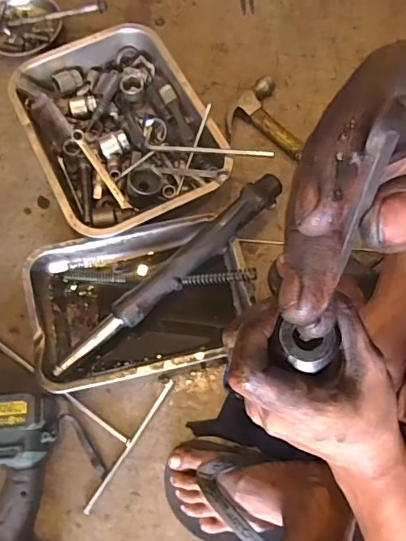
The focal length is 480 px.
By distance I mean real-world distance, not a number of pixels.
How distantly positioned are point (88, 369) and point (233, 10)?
29.41 inches

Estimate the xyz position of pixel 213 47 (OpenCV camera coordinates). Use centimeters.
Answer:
(1.8, -41.9, 92.4)

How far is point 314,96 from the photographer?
0.870 m

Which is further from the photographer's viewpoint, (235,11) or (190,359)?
(235,11)

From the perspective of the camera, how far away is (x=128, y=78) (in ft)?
2.761

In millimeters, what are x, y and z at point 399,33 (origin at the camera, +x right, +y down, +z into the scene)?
(380, -458, 963)

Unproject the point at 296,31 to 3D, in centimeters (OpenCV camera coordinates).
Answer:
(17.6, -45.1, 93.6)

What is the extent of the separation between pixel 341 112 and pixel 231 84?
32.73 inches

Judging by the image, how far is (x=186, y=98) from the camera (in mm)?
805

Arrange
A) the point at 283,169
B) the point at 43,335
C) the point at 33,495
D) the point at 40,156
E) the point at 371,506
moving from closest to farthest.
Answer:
the point at 371,506 → the point at 33,495 → the point at 43,335 → the point at 40,156 → the point at 283,169

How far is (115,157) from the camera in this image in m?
0.780

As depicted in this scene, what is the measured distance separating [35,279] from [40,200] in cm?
15.0

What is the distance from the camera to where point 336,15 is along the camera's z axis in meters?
0.953

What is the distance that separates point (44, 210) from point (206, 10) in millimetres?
523

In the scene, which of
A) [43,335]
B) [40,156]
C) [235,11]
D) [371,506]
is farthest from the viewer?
[235,11]

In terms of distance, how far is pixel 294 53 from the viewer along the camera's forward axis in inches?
35.77

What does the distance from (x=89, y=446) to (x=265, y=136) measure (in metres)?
0.559

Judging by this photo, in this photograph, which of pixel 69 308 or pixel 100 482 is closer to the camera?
pixel 100 482

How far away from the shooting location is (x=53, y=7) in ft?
3.075

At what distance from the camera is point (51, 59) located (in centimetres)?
82.1

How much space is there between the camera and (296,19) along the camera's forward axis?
3.107 ft

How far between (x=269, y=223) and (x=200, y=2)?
0.517 meters

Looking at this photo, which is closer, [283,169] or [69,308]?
[69,308]
